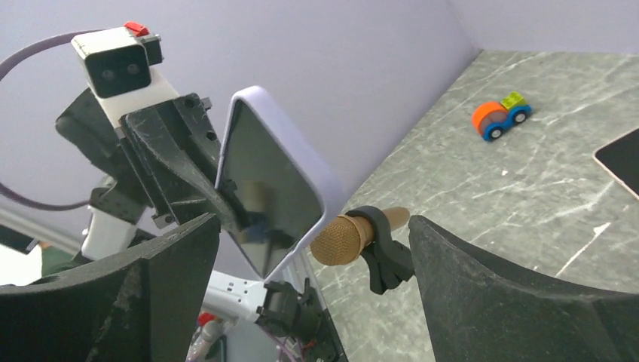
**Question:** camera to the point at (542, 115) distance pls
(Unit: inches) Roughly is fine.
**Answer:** 23

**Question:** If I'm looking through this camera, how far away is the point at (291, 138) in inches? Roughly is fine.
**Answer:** 6

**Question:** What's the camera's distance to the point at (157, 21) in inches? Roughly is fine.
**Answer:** 26

